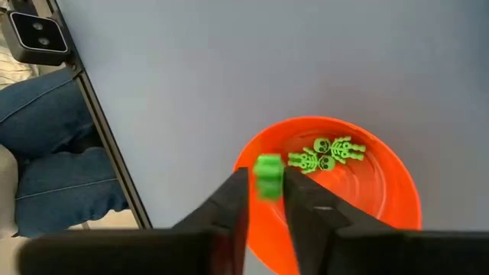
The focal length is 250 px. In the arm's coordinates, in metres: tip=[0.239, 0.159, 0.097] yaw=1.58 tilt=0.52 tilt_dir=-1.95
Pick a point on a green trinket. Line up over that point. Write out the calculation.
Green trinket: at (267, 176)
Where the gripper would land: (270, 175)
Error right in the picture ≈ -0.001 m
Error up in the picture ≈ -0.001 m
Picture right, in the arm's axes = (cos(yaw), sin(yaw)) = (cos(1.58), sin(1.58)) = (-0.009, 1.000)
Picture up, in the arm's axes = (-sin(yaw), cos(yaw)) = (-1.000, -0.009)
Move = error right * picture right + error up * picture up = -0.001 * (-0.009, 1.000) + (-0.001) * (-1.000, -0.009) = (0.001, -0.001) m
New position = tip + move = (0.239, 0.159) + (0.001, -0.001) = (0.240, 0.158) m
Distance to move = sqrt(0.001^2 + (-0.001)^2) = 0.001 m
Lined up to begin with (within 0.02 m)? 0.001 < 0.02, so yes
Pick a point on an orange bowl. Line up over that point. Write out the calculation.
Orange bowl: at (382, 183)
Where the gripper would land: (270, 175)
Error right in the picture ≈ 0.050 m
Error up in the picture ≈ -0.026 m
Picture right, in the arm's axes = (cos(yaw), sin(yaw)) = (cos(1.58), sin(1.58)) = (-0.009, 1.000)
Picture up, in the arm's axes = (-sin(yaw), cos(yaw)) = (-1.000, -0.009)
Move = error right * picture right + error up * picture up = 0.050 * (-0.009, 1.000) + (-0.026) * (-1.000, -0.009) = (0.026, 0.050) m
New position = tip + move = (0.239, 0.159) + (0.026, 0.050) = (0.265, 0.209) m
Distance to move = sqrt(0.026^2 + 0.050^2) = 0.056 m
Lined up to begin with (within 0.02 m)? 0.056 >= 0.02, so no
